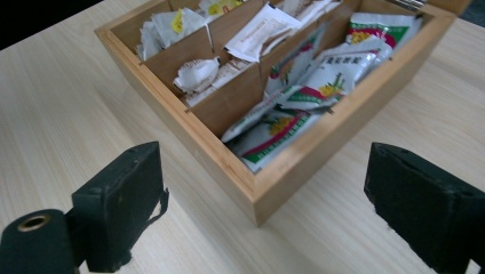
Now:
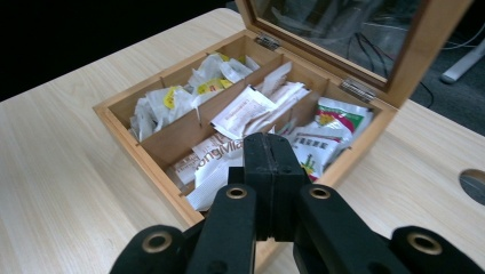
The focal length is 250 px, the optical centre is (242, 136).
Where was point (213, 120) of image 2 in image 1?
[227, 44]
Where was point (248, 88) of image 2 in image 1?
[267, 6]
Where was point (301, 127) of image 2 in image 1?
[329, 49]
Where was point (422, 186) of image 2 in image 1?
[478, 117]
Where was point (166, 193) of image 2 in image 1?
[171, 110]
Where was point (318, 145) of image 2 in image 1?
[350, 61]
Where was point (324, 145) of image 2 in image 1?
[357, 60]
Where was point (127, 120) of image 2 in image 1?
[134, 48]
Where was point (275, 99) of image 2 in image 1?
[299, 18]
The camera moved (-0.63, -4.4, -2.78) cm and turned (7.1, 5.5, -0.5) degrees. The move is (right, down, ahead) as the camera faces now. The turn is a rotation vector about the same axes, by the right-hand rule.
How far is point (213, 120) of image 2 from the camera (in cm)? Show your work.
Match in image 1: (227, 44)
Lens distortion: small
With the camera's turn undone = (227, 44) rotated by (-7.1, -5.5, 0.5) degrees = (204, 77)
Parallax in y = 77 - 120 = -43 px
Pixels from centre = 77 - 136 = -59 px
Depth = (focal length * move down - pixels from centre * move ahead) / parallax = (250 * (-4.4) - (-59) * (-2.78)) / (-43) = (-1100 - 164.02) / (-43) = -1264.02 / (-43) = 29.4 cm
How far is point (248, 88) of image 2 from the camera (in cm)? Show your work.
Match in image 1: (267, 6)
Lens distortion: small
With the camera's turn undone = (267, 6) rotated by (-7.1, -5.5, 0.5) degrees = (243, 44)
Parallax in y = 44 - 88 = -44 px
Pixels from centre = 44 - 136 = -92 px
Depth = (focal length * move down - pixels from centre * move ahead) / parallax = (250 * (-4.4) - (-92) * (-2.78)) / (-44) = (-1100 - 255.76) / (-44) = -1355.76 / (-44) = 30.8 cm
